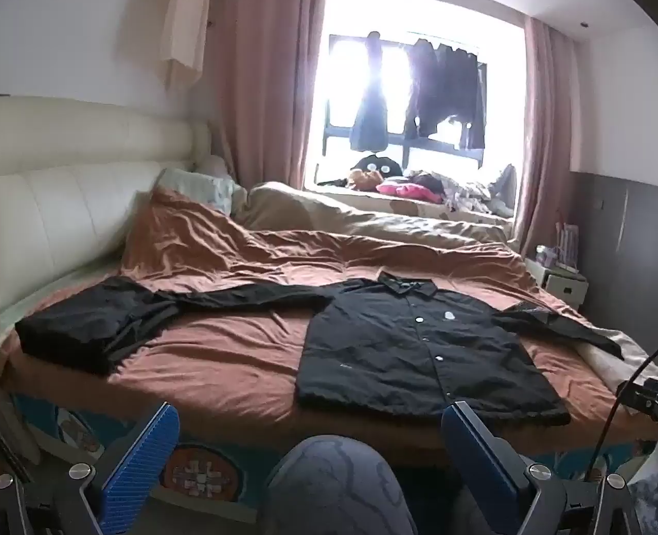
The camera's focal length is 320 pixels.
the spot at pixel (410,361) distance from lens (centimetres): 52
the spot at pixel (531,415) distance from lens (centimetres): 38
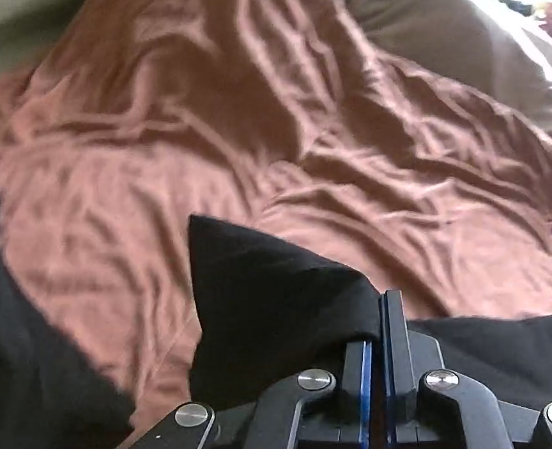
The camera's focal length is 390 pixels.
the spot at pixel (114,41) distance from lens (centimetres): 44
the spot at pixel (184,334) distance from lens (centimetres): 27
